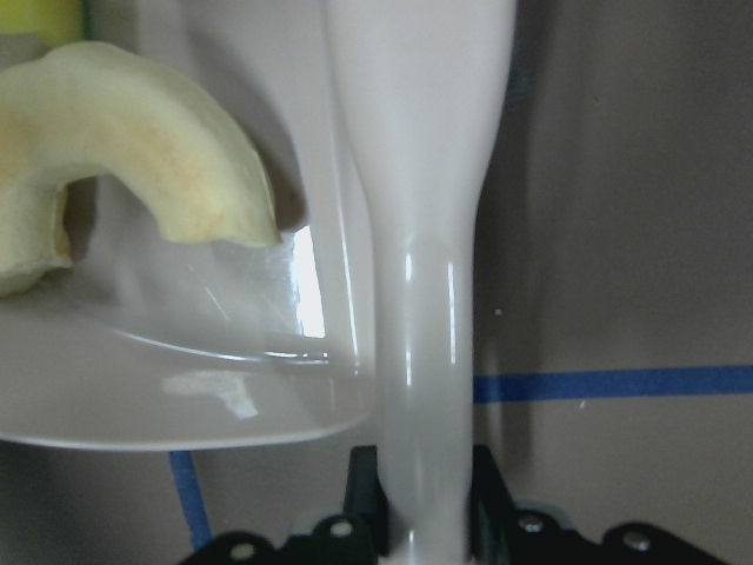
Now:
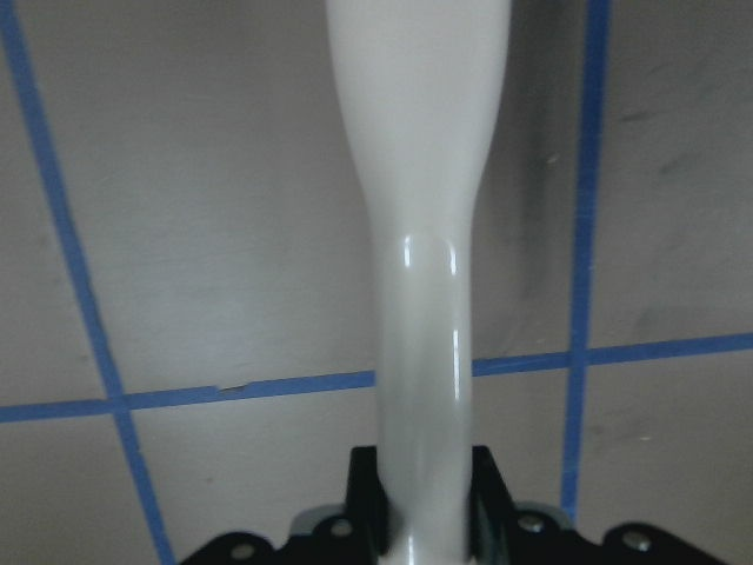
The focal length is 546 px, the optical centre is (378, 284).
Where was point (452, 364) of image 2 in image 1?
moved
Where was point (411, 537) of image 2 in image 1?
moved
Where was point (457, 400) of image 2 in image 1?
moved
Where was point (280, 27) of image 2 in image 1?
out of view
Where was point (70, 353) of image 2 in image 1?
out of view
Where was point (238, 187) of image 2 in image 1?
out of view
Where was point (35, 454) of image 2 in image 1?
[682, 458]
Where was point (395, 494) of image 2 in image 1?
moved
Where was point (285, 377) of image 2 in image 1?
out of view
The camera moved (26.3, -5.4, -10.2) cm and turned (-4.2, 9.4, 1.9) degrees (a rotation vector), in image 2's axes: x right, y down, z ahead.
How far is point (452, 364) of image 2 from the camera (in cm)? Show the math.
Same point in image 1: it moved, so can't triangulate
Depth ≈ 12.3 cm
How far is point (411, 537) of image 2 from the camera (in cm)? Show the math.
Same point in image 1: it moved, so can't triangulate
Depth ≈ 12.9 cm
